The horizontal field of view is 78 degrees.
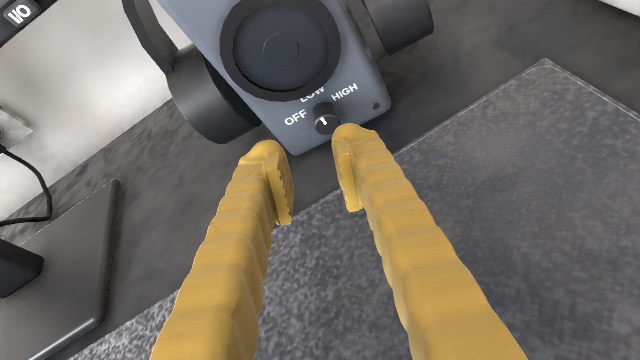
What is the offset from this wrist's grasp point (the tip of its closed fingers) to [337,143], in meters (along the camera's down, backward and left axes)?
(-0.012, 0.021, -0.014)

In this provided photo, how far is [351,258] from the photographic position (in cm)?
25.4

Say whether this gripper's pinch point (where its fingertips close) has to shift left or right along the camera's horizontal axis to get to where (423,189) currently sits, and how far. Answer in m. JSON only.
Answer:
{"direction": "right", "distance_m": 0.072}

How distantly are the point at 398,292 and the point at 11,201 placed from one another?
0.70 m

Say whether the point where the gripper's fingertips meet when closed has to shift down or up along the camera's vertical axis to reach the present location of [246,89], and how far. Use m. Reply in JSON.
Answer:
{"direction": "up", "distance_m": 0.057}

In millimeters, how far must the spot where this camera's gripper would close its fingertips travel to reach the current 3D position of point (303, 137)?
94

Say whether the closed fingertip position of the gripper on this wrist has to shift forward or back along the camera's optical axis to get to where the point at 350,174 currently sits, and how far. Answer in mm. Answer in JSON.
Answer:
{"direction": "back", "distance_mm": 35}

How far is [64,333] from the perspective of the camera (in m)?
0.34

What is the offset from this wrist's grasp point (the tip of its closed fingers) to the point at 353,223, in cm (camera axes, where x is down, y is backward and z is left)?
(3.7, -3.6, -2.7)

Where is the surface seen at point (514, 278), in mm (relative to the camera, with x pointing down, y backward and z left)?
(50, -200, -99)

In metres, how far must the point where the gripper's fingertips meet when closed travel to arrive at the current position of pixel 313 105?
0.08

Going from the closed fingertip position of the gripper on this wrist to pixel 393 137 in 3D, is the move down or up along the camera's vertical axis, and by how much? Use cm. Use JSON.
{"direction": "up", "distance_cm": 2.5}

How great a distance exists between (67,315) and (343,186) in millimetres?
308

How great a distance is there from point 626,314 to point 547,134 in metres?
0.11

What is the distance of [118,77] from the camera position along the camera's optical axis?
53.5 centimetres

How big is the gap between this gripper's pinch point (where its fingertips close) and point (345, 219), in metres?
0.06

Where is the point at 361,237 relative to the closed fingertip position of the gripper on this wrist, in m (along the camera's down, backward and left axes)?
(0.045, -0.026, -0.032)

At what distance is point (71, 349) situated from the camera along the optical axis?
1.132ft

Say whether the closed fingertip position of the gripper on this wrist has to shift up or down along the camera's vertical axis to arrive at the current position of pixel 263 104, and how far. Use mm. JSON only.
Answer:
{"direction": "up", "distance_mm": 49}

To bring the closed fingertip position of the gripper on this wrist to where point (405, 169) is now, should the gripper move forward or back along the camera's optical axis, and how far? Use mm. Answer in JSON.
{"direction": "forward", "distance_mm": 40}
